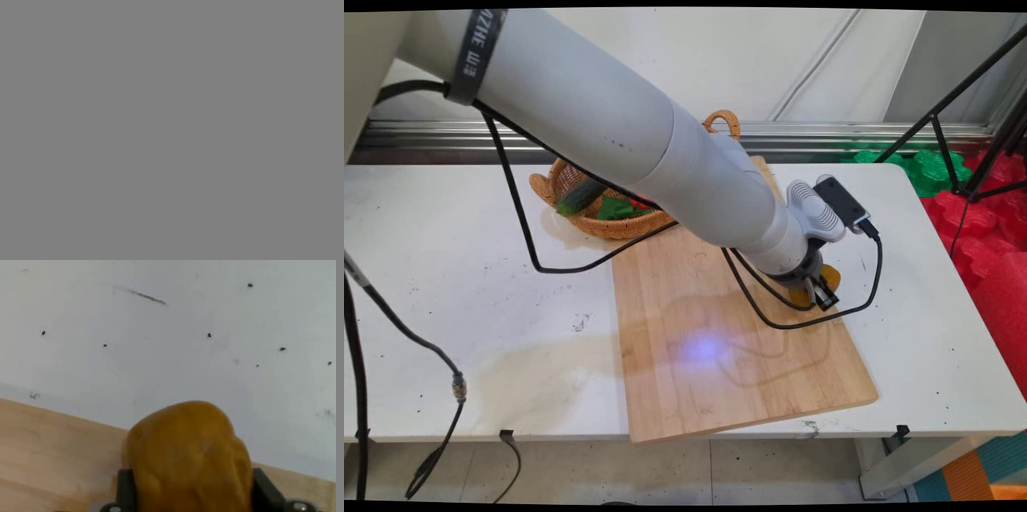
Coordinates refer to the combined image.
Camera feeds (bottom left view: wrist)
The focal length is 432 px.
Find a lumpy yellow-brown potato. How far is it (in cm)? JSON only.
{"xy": [195, 468], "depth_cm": 15.8}
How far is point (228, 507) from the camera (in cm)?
15.4
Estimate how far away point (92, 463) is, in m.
0.241
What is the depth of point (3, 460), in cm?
24.7
